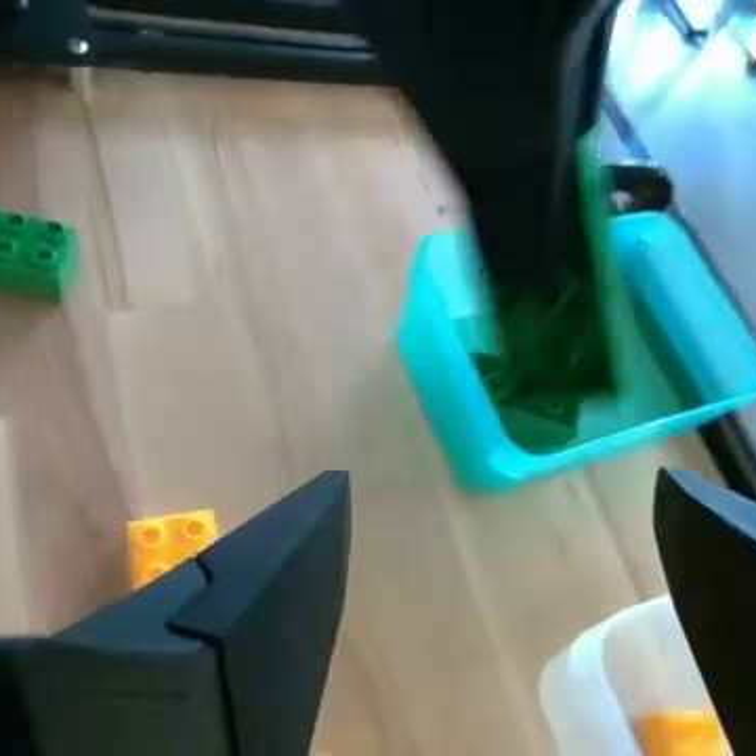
1. With left and right reversed by mistake, which of the small yellow block at column 681, row 727 or the orange block at column 173, row 536 would be picked as 'the one on the right'?
the orange block
2. Suppose a detector swapped the horizontal pixel positions of the small yellow block at column 681, row 727 and the orange block at column 173, row 536, with x growing rightward. Would the x-value it gives the small yellow block at column 681, row 727 be too small or too large?
too small
